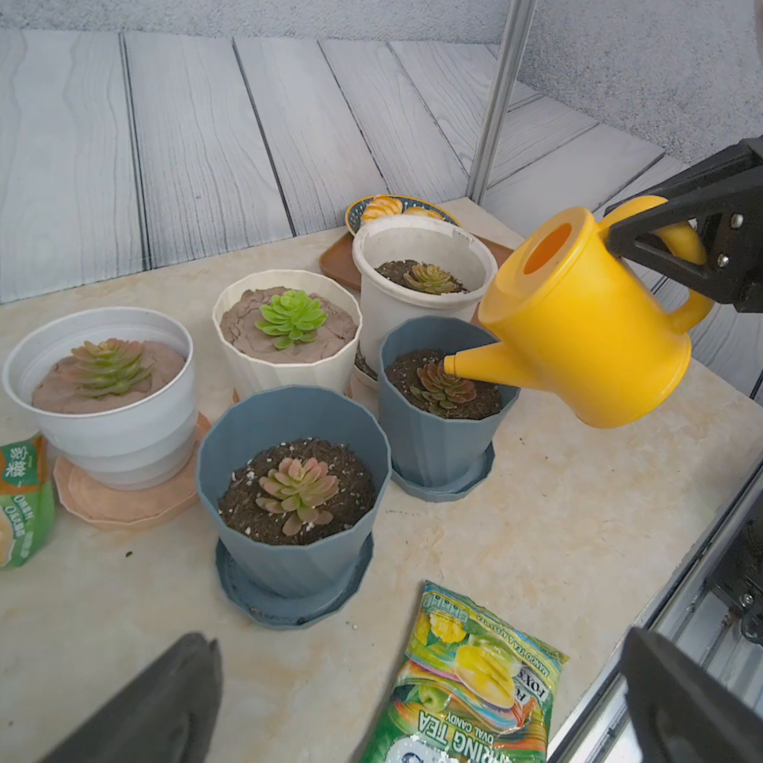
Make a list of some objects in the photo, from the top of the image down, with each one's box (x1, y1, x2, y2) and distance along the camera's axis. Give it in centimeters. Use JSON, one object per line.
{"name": "white flower pot", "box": [352, 214, 498, 372], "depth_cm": 46.6}
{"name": "brown tray", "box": [320, 232, 513, 291], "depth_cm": 68.1}
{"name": "succulent plant", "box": [404, 263, 460, 295], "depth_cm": 50.8}
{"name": "white flower pot", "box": [212, 270, 364, 400], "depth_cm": 38.6}
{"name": "succulent plant", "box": [257, 290, 328, 350], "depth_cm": 40.4}
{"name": "white flower pot", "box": [2, 307, 198, 489], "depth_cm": 35.2}
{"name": "blue flower pot", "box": [377, 316, 520, 489], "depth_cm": 40.1}
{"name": "succulent plant", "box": [66, 338, 152, 398], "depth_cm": 35.1}
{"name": "succulent plant", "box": [410, 362, 476, 416], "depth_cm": 42.0}
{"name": "blue flower pot", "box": [196, 385, 391, 598], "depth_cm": 35.7}
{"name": "brown tray", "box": [54, 412, 211, 530], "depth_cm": 38.5}
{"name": "blue plant saucer", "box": [391, 443, 495, 503], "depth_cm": 45.7}
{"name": "succulent plant", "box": [256, 457, 338, 536], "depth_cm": 33.8}
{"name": "blue plant saucer", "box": [216, 534, 374, 630], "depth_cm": 35.5}
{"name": "green snack bag", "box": [361, 582, 568, 763], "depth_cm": 32.9}

